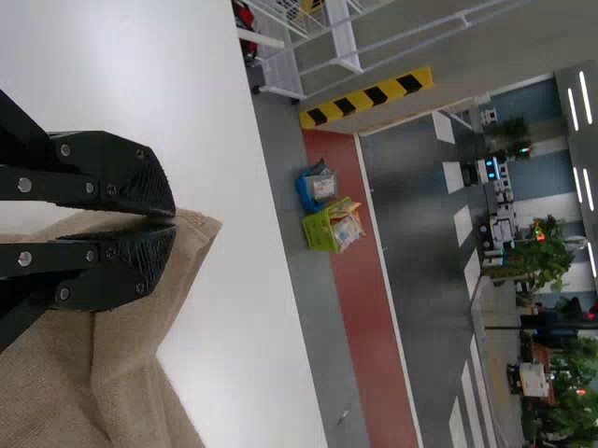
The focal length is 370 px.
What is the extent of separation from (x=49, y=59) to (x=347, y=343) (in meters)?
2.282

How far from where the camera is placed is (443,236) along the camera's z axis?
5224 millimetres

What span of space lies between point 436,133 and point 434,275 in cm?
278.8

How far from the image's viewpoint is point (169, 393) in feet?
1.038

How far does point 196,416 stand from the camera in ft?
1.177

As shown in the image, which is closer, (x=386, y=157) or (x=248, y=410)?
(x=248, y=410)

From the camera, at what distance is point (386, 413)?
2654 millimetres

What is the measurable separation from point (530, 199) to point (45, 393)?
50.369ft

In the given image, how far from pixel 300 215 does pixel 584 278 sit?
13.361 metres

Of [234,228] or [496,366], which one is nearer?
[234,228]

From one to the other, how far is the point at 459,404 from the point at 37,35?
17.178 ft

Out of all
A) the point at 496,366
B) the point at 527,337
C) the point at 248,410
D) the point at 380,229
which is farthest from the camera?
the point at 527,337

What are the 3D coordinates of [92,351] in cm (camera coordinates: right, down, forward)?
(-15.1, 9.7, 26.8)

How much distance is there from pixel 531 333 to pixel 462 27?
524.91 inches

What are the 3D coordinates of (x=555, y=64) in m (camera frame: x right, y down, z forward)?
(1.458, -0.884, 2.059)

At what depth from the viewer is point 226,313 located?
412 millimetres

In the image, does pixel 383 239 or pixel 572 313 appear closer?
pixel 383 239

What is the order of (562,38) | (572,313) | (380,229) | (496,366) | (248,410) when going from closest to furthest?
(248,410)
(562,38)
(380,229)
(572,313)
(496,366)

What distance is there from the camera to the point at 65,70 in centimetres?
30.8

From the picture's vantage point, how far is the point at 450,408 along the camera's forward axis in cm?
409.9

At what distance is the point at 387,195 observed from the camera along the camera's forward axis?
136.53 inches

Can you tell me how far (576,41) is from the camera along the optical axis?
1.702 m

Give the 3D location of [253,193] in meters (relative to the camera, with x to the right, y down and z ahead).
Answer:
(-0.059, -0.035, 0.482)
